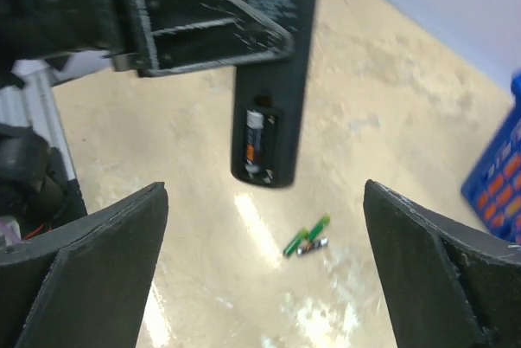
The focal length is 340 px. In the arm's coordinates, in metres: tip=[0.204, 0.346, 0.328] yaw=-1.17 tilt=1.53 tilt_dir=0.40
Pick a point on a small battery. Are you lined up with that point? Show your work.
Small battery: pixel (256, 119)
Spot straight below the gripper: (268, 325)
Offset right in the picture ≈ -0.006 m
Offset up in the picture ≈ 0.066 m
Picture right, in the arm's axes = (cos(yaw), sin(yaw)) = (cos(-1.17), sin(-1.17)) = (0.390, -0.921)
Picture up, in the arm's axes = (-sin(yaw), cos(yaw)) = (0.921, 0.390)
Move = offset right · picture right + offset up · picture up = -0.006 · (0.390, -0.921) + 0.066 · (0.921, 0.390) = (0.058, 0.031) m
Goal = tip + move = (0.204, 0.346) + (0.058, 0.031) = (0.262, 0.377) m
Distance to move = √(0.058² + 0.031²) = 0.066 m
Lined up (within 0.02 m)? 0.066 ≥ 0.02, so no
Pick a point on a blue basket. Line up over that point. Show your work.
Blue basket: pixel (499, 188)
Spot straight below the gripper: (268, 325)
Offset right in the picture ≈ 0.280 m
Offset up in the picture ≈ 0.131 m
Picture right, in the arm's axes = (cos(yaw), sin(yaw)) = (cos(-1.17), sin(-1.17)) = (0.390, -0.921)
Picture up, in the arm's axes = (-sin(yaw), cos(yaw)) = (0.921, 0.390)
Move = offset right · picture right + offset up · picture up = 0.280 · (0.390, -0.921) + 0.131 · (0.921, 0.390) = (0.230, -0.207) m
Goal = tip + move = (0.204, 0.346) + (0.230, -0.207) = (0.434, 0.139) m
Distance to move = √(0.230² + (-0.207)²) = 0.309 m
Lined up already (within 0.02 m)? 0.309 ≥ 0.02, so no
